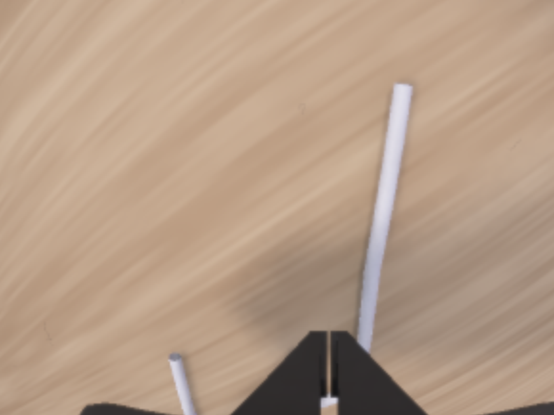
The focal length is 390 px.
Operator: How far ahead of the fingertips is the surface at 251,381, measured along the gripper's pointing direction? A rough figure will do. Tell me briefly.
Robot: It's 0.01 meters.
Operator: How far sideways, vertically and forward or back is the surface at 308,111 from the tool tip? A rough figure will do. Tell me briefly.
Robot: 0.01 meters left, 0.07 meters up and 0.01 meters forward, gripper frame.
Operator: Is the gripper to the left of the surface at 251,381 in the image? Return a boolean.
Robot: False
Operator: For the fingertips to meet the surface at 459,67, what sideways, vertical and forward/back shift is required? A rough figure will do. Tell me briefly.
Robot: Head 0.04 meters right, 0.08 meters up and 0.02 meters forward.
